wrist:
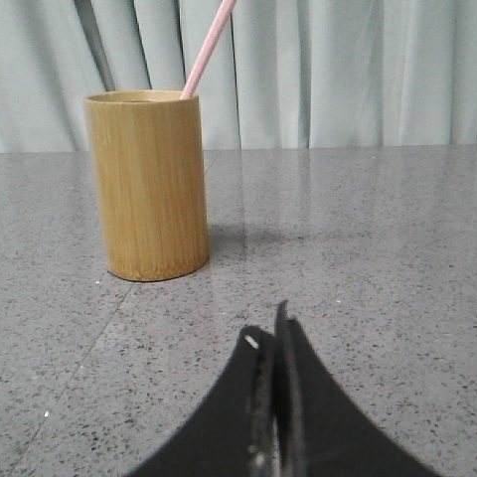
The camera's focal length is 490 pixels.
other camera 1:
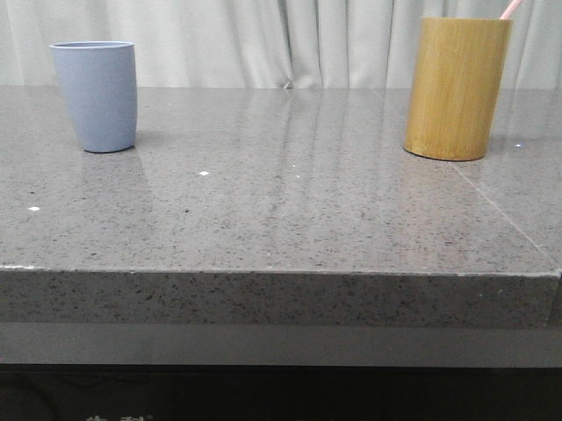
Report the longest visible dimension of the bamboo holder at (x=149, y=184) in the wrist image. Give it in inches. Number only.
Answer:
5.9
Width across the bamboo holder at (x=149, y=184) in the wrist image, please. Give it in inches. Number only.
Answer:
2.9
